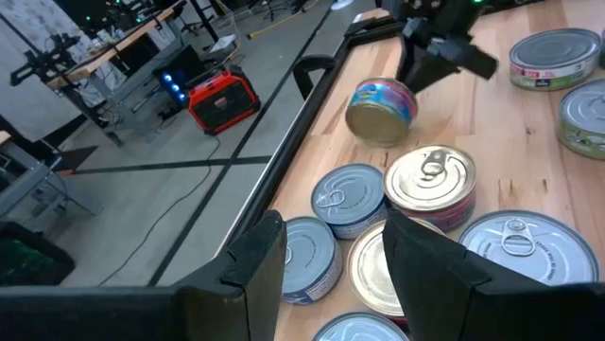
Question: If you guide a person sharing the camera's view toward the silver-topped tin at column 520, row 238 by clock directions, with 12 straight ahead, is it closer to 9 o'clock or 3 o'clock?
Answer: 3 o'clock.

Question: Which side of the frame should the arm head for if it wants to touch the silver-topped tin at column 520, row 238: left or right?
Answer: Right.

